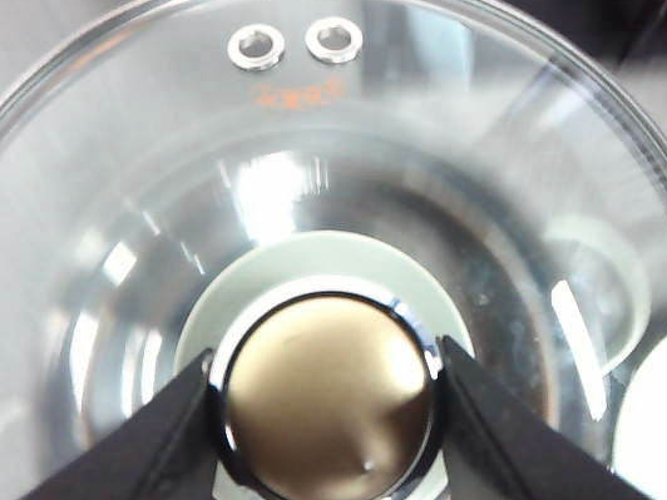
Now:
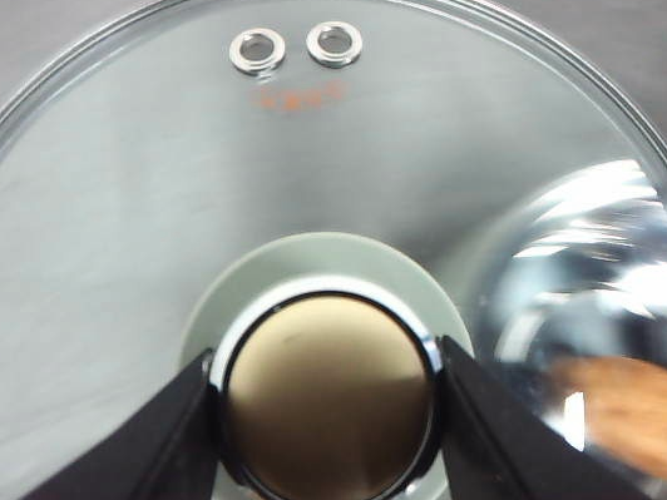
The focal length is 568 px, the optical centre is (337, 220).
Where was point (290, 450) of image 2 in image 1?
moved
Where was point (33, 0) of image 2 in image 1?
out of view
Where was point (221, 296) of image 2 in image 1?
moved
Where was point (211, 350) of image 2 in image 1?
on the gripper
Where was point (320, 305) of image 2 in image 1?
moved
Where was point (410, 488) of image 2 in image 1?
moved
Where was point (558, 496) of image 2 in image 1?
on the gripper
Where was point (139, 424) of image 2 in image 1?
on the gripper
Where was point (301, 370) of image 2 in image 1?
moved
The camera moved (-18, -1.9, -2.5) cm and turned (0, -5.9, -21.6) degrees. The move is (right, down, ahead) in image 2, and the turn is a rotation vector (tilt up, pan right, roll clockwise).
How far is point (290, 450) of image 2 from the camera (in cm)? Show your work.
In image 1: it moved, so can't triangulate
Depth by eye ≈ 10.4 cm
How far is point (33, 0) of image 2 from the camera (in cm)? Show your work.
In image 1: out of view, so can't triangulate
Depth by eye ≈ 46.2 cm
